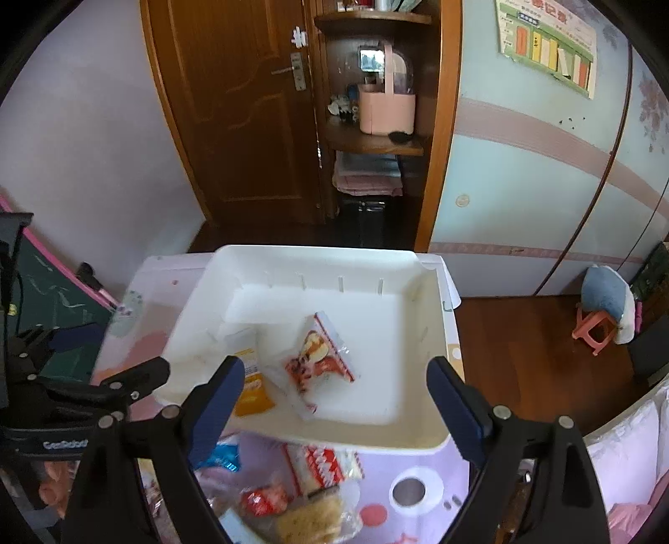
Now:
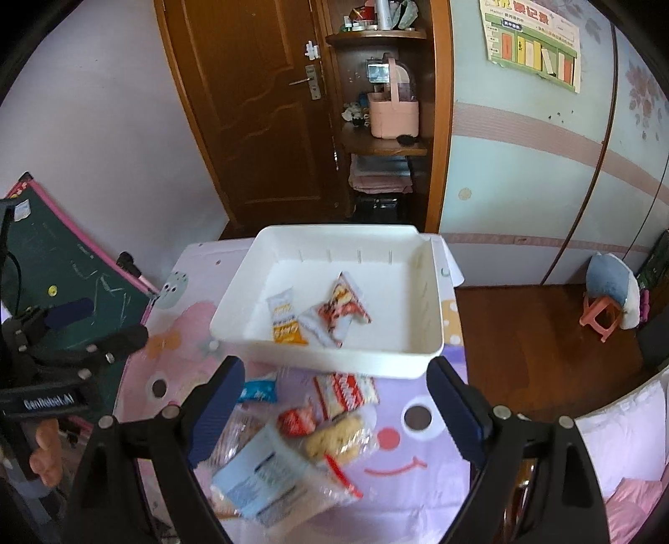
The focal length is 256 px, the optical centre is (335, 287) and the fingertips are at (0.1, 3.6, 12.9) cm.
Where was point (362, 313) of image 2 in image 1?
[342, 371]
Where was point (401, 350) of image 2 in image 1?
[392, 416]
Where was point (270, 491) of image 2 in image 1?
out of view
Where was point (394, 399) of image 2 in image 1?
[381, 471]
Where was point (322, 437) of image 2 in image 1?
[295, 519]
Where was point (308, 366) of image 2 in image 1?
[275, 435]
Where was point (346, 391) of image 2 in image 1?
[322, 465]
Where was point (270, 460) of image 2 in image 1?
out of view
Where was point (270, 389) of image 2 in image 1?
[232, 457]
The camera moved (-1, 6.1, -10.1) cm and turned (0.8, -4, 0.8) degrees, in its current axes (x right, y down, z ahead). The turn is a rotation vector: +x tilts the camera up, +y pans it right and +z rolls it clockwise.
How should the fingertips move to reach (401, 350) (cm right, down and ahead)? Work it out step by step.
Match in image 1: (392, 416)
Lens distortion: too large to triangulate
Estimated depth ~ 36.8 cm
Right of the camera ~ 9.9 cm
Down from the camera ~ 9.5 cm
Offset = (right, down, depth) - fingertips = (9.9, 9.5, 36.8) - (0.1, 3.6, 12.9) = (9.8, 5.9, 23.9) cm
Would closing now pinch that exact spot? no
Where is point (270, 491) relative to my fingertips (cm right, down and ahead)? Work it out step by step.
Match in image 1: out of view, so can't triangulate
Estimated depth ~ 22.4 cm
Right of the camera ~ -7.7 cm
Down from the camera ~ 24.2 cm
Offset = (right, down, depth) - fingertips = (-7.7, 24.2, 22.4) - (0.1, 3.6, 12.9) = (-7.8, 20.6, 9.5) cm
Would closing now pinch that exact spot? no
